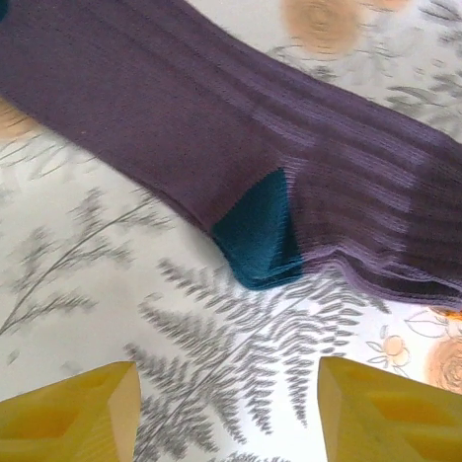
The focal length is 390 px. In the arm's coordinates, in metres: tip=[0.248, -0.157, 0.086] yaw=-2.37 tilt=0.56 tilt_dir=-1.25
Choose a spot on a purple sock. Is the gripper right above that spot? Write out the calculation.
Purple sock: pixel (195, 109)
Spot straight below the gripper: (179, 327)
Error right in the picture ≈ 0.008 m
Error up in the picture ≈ 0.094 m
Picture right, in the arm's axes = (cos(yaw), sin(yaw)) = (cos(-2.37), sin(-2.37)) = (-0.717, -0.697)
Picture up, in the arm's axes = (-sin(yaw), cos(yaw)) = (0.697, -0.717)
Move = error right × picture right + error up × picture up = 0.008 × (-0.717, -0.697) + 0.094 × (0.697, -0.717) = (0.060, -0.073) m
Goal = tip + move = (0.248, -0.157) + (0.060, -0.073) = (0.308, -0.230) m
Distance to move = √(0.060² + (-0.073)²) = 0.094 m
Lined up (within 0.02 m)? 0.094 ≥ 0.02, so no
